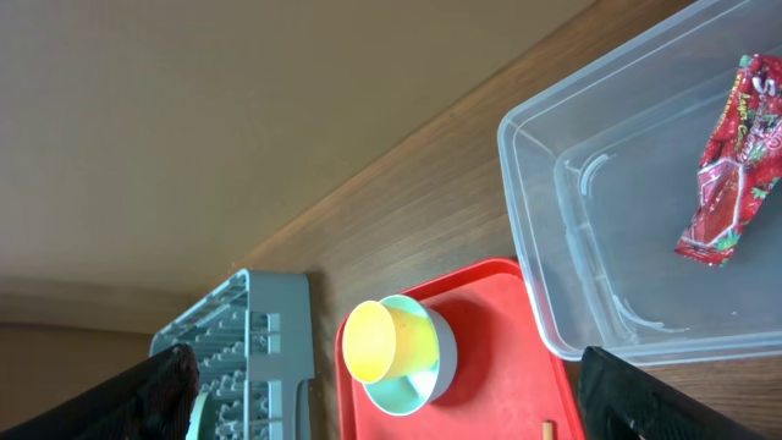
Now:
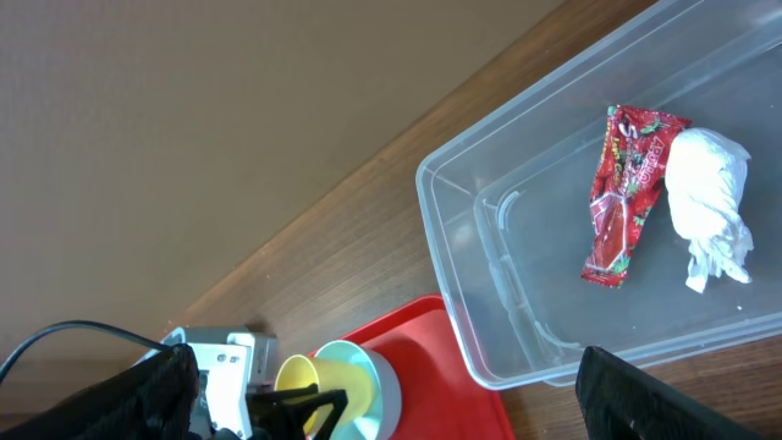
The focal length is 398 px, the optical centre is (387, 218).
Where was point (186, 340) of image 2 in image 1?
[249, 281]
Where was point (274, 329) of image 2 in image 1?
[331, 279]
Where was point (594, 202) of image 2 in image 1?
[704, 169]
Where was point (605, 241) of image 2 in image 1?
[710, 213]
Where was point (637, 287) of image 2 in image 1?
[745, 268]
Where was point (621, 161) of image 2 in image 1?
[747, 123]
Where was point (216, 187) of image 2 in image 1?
[285, 135]
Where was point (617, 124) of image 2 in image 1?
[751, 77]
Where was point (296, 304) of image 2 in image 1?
[355, 257]
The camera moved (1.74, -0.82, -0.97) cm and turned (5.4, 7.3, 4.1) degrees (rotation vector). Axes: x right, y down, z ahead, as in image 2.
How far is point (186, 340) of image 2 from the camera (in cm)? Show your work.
In image 1: (249, 281)
Lens distortion: small
Corrected for the turn = (249, 281) rotated by (-5.4, -7.3, -4.1) degrees = (192, 337)
Disparity in x = 192 - 186 = 6 px, too small to triangulate
Estimated depth ≈ 54.8 cm
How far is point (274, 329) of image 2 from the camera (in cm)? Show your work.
In image 1: (331, 279)
Lens distortion: small
Corrected for the turn = (331, 279) rotated by (-5.4, -7.3, -4.1) degrees = (283, 326)
Disparity in x = 283 - 274 = 9 px, too small to triangulate
Estimated depth ≈ 58.1 cm
